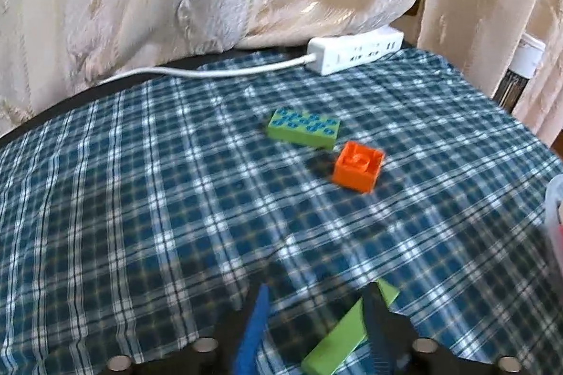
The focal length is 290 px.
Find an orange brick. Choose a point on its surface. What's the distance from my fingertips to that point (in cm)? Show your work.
Where the fingertips would meet: at (312, 289), depth ≈ 13.1 cm
Orange brick: at (358, 166), depth ≈ 21.9 cm
Forward = object depth − fingertip depth = 21.9 − 13.1 = 8.8 cm
Right of the fingertips ≈ 3.4 cm
Down from the fingertips ≈ -7.0 cm
Distance = √(forward² + right² + down²) = √(8.8² + 3.4² + (-7.0)²) = 11.7 cm
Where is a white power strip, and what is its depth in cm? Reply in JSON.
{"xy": [355, 54], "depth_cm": 35.7}
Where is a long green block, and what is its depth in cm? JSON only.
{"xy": [340, 340], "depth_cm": 14.1}
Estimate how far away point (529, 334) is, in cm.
16.1
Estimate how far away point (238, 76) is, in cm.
32.8
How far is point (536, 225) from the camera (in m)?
0.23
